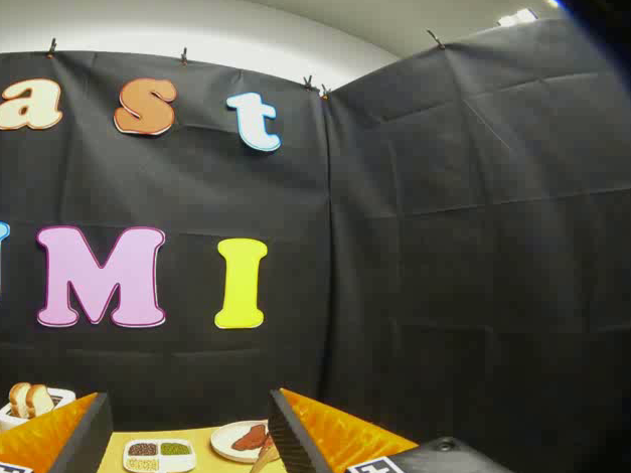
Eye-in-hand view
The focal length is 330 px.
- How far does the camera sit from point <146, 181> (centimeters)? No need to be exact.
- 86 centimeters
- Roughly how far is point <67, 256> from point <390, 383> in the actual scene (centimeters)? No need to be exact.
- 107 centimeters
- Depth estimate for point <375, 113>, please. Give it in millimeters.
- 1370 millimeters
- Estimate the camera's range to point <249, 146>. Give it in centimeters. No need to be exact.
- 117 centimeters
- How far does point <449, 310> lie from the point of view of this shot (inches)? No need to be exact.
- 36 inches
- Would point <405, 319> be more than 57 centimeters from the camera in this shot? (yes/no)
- yes
